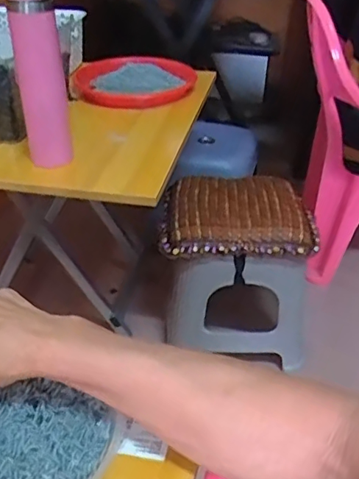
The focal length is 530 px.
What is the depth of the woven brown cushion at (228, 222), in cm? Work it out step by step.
Edges: (158, 236), (318, 235)
Physical size ≈ 32.7 cm
Size in pixels = sqrt((318 - 158)^2 + (236 - 235)^2) = 160 px
Distance from the camera = focal length * physical size / size in pixels = 530 * 32.7 / 160 = 108.3 cm
